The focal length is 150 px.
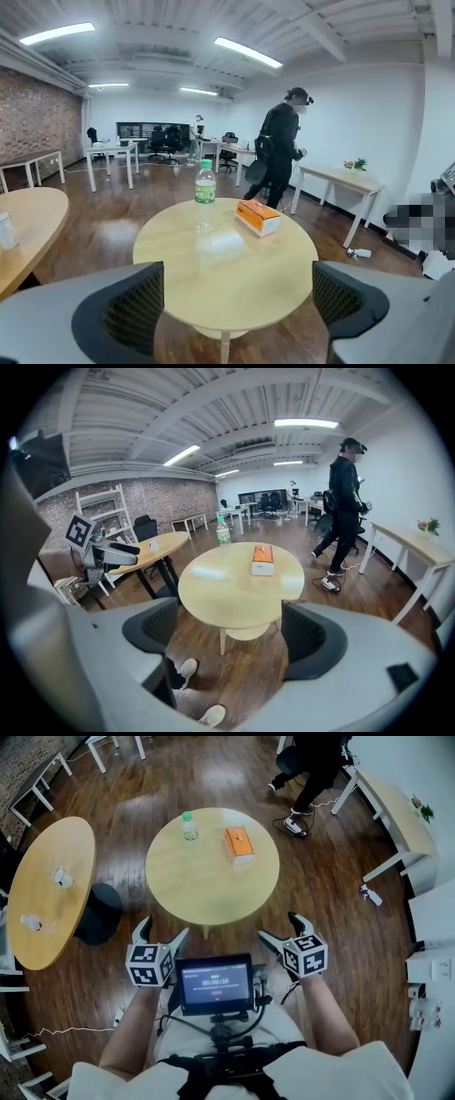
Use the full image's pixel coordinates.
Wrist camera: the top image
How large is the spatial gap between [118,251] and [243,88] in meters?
5.441

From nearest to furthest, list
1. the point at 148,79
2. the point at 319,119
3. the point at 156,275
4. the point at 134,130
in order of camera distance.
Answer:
the point at 156,275 < the point at 319,119 < the point at 148,79 < the point at 134,130

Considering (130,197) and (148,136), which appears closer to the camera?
(130,197)

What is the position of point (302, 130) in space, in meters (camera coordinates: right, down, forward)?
(1.598, -1.135, 2.954)

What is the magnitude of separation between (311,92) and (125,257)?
3.907 metres

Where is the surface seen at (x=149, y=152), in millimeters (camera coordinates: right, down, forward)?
(-3095, -1217, 5700)

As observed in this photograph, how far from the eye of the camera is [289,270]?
34.7 centimetres

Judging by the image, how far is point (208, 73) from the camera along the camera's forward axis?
13.389 ft

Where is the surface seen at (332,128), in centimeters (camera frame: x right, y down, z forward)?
(189.3, -100.8, 231.8)

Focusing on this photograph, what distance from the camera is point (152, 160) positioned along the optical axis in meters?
5.016

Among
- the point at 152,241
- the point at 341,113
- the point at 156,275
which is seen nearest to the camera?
the point at 156,275

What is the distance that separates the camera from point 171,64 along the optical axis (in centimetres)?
304.2

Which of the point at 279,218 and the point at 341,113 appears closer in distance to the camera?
the point at 279,218

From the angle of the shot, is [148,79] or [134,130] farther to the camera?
[134,130]

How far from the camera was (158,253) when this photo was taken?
1.252 feet

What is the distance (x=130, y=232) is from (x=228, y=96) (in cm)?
605.9

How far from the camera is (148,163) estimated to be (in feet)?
15.033

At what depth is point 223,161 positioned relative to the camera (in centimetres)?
527.3

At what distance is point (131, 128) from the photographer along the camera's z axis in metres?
5.298

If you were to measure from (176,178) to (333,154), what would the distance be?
3.314 m

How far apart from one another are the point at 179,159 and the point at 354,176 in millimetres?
5161

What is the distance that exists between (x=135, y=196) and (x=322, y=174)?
2813 mm

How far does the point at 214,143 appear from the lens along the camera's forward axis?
565.8cm
